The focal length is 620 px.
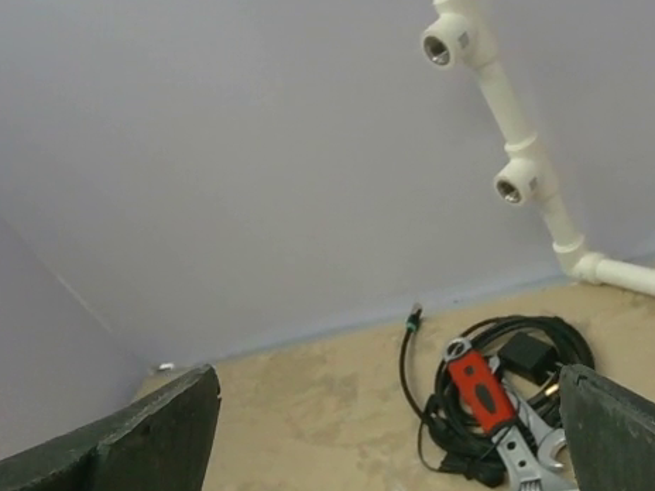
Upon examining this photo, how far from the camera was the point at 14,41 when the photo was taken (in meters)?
0.74

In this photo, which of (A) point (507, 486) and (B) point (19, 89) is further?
(B) point (19, 89)

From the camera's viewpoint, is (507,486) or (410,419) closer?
(507,486)

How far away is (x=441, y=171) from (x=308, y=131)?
15.0 cm

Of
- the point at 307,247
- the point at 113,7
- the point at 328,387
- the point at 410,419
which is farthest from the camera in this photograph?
the point at 307,247

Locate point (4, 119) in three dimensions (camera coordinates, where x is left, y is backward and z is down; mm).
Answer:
(398, -815, -156)

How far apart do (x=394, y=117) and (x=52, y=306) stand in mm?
618

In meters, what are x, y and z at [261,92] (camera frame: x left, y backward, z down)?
(0.067, -0.669, -0.162)

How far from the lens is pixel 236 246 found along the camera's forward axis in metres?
0.82

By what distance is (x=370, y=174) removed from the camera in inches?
26.86

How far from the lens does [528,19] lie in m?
0.53

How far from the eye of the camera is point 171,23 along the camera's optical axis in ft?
2.16

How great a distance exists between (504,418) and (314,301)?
36.5 cm

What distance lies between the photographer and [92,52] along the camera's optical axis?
0.71 metres

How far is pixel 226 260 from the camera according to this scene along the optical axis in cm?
83.8

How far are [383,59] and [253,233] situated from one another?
29.3 centimetres

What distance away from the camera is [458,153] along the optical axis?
63.1cm

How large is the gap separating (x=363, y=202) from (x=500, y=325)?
211mm

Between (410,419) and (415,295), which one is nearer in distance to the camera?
(410,419)

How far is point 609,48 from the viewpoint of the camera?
51.8cm

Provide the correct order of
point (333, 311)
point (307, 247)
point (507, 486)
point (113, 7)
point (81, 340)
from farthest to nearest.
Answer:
point (81, 340), point (333, 311), point (307, 247), point (113, 7), point (507, 486)

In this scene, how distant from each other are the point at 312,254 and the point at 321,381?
0.16 meters

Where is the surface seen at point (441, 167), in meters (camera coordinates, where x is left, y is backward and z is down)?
(-0.122, -0.648, -0.083)
